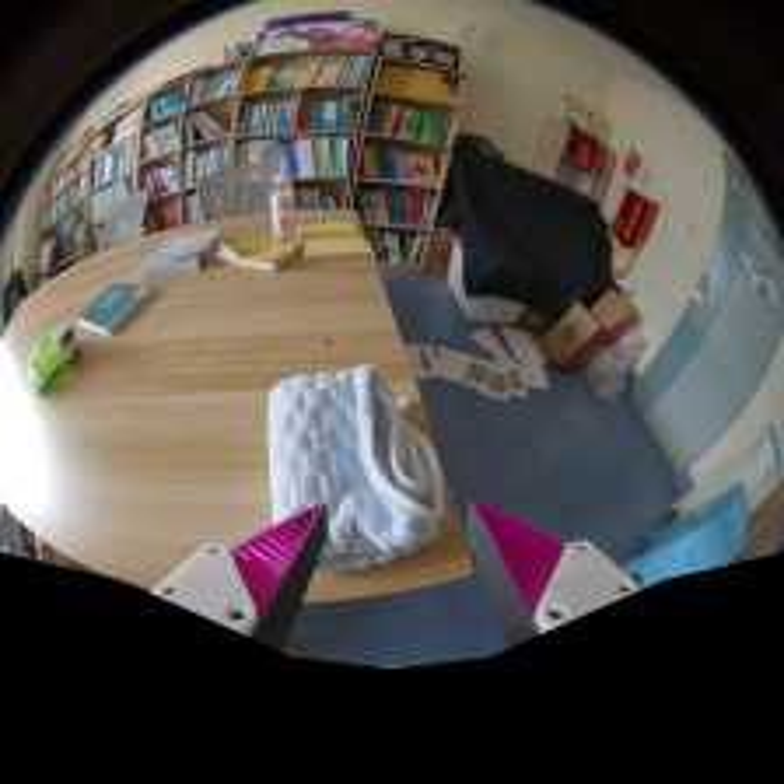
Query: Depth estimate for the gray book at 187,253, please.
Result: 61.3 cm
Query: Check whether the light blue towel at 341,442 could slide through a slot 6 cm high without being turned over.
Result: No
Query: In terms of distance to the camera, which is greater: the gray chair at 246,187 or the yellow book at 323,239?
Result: The gray chair
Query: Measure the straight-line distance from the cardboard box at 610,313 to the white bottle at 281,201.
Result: 187.2 cm
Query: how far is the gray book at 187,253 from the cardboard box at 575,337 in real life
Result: 184.8 cm
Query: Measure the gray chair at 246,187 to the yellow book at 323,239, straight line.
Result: 94.6 cm
